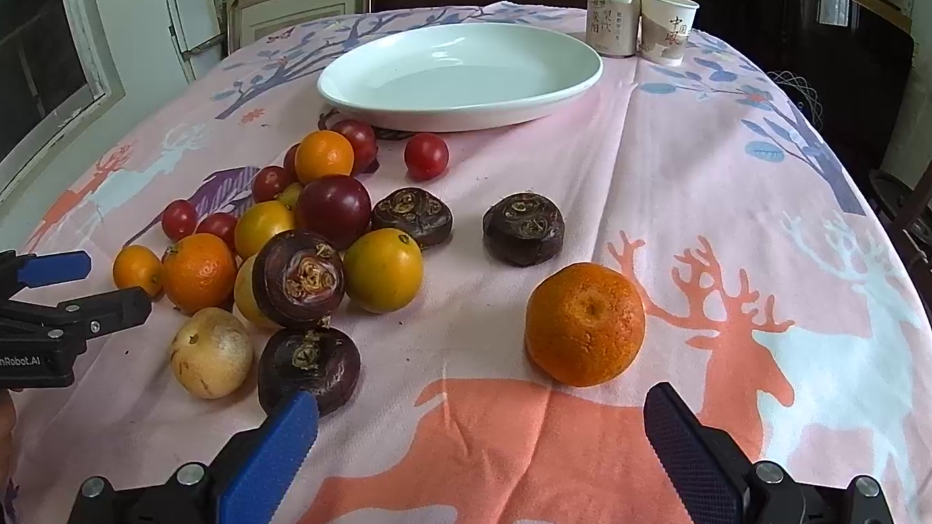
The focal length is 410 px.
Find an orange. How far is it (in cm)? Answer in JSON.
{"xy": [585, 317], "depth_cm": 13.5}
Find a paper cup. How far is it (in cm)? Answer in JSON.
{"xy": [665, 14], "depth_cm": 35.0}
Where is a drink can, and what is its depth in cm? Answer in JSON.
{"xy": [614, 5], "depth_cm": 37.0}
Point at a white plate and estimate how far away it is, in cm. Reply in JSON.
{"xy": [482, 73], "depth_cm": 36.9}
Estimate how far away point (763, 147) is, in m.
0.262
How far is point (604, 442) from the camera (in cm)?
13.8
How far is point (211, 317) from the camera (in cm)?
14.7
